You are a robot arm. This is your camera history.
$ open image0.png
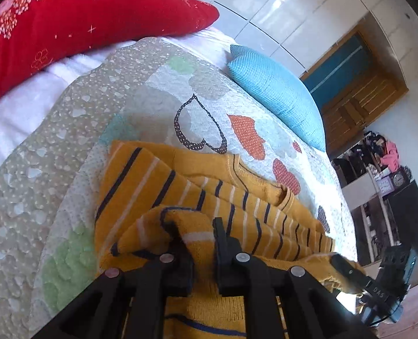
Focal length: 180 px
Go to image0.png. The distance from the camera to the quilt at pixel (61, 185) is 12.6 centimeters.
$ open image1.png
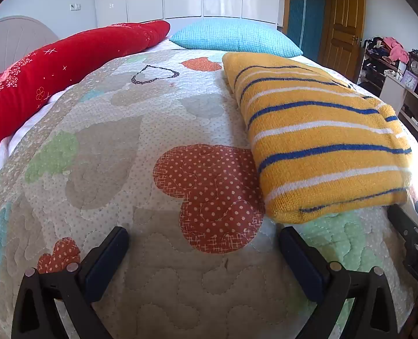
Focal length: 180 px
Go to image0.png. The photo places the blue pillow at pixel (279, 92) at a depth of 43.6 centimeters.
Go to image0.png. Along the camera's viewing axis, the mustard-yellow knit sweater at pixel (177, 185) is 17.4 centimeters out.
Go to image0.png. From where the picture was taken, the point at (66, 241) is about 10.8 centimeters away.
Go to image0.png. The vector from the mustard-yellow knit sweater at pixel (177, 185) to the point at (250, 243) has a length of 10.5 centimeters.
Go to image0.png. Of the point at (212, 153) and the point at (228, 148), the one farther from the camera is the point at (228, 148).
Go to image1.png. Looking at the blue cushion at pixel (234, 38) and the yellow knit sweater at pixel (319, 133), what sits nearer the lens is the yellow knit sweater.
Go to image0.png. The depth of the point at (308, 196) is 38.6 centimeters.
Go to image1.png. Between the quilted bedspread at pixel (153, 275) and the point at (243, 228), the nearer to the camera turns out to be the quilted bedspread at pixel (153, 275).
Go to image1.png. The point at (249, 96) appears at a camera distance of 13.9 centimeters.
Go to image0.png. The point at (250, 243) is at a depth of 18.6 centimeters.
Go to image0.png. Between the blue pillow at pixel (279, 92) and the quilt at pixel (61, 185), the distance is 51.0 centimeters.
